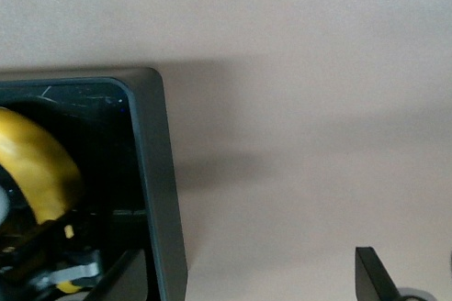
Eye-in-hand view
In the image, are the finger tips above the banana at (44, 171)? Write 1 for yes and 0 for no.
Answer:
0
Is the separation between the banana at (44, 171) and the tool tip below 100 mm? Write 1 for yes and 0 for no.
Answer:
0
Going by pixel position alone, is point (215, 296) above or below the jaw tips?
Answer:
below
